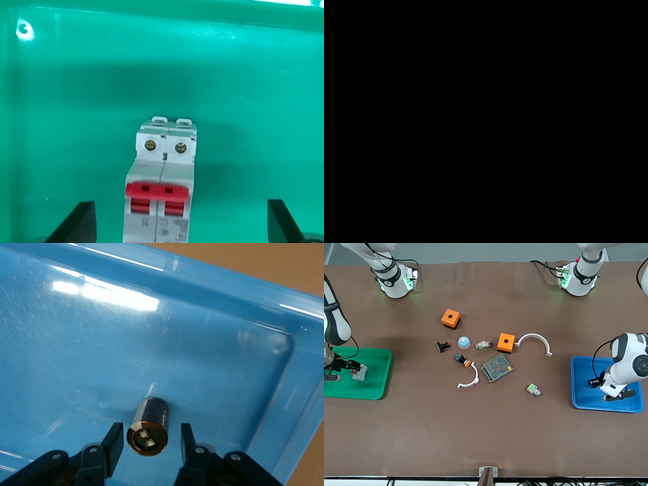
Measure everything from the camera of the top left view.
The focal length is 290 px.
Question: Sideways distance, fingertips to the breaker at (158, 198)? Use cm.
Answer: Left 1.0 cm.

